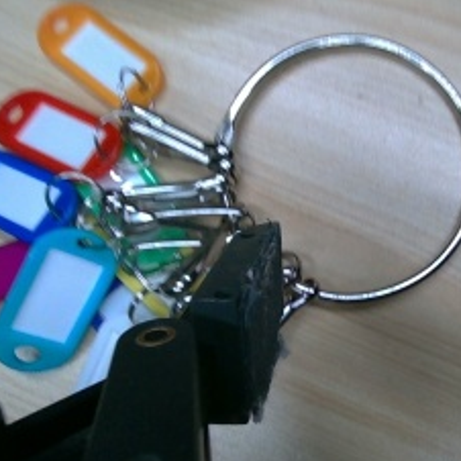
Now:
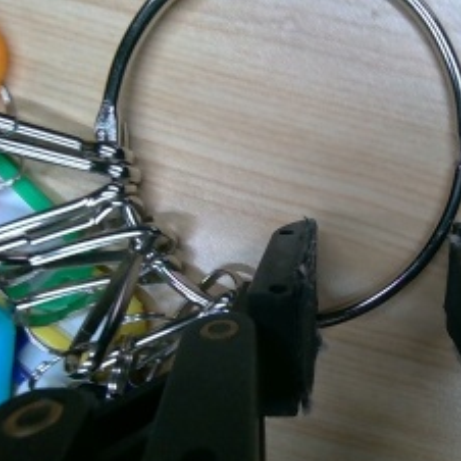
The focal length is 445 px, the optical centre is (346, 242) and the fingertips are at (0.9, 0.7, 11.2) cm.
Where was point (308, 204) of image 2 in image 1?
[357, 216]
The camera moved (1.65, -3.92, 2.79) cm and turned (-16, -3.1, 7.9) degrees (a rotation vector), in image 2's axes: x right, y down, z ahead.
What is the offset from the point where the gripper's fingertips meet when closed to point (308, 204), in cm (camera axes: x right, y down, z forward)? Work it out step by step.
Match in image 1: (357, 216)
Lens distortion: small
With the camera's turn undone = (357, 216) rotated by (16, 3.1, -7.9) degrees = (370, 83)
Shift in y = 83 − 204 = -121 px
Pixels from centre = 83 − 242 = -159 px
Depth = (focal length × move down − pixels from centre × move ahead) / shift = (445 × (-3.92) − (-159) × 2.79) / (-121) = (-1744.4 − (-443.61)) / (-121) = -1300.79 / (-121) = 10.8 cm
Right of the camera = (x − centre x) × depth / focal length = (308 − 346) × 10.8 / 445 = -0.9 cm
Down from the camera = (y − centre y) × depth / focal length = (204 − 242) × 10.8 / 445 = -0.9 cm
From the fingertips = (right, down, depth) − fingertips = (-0.9, -0.9, 10.8) − (0.9, 0.7, 11.2) = (-1.8, -1.6, -0.4) cm
Between the fingers? maybe
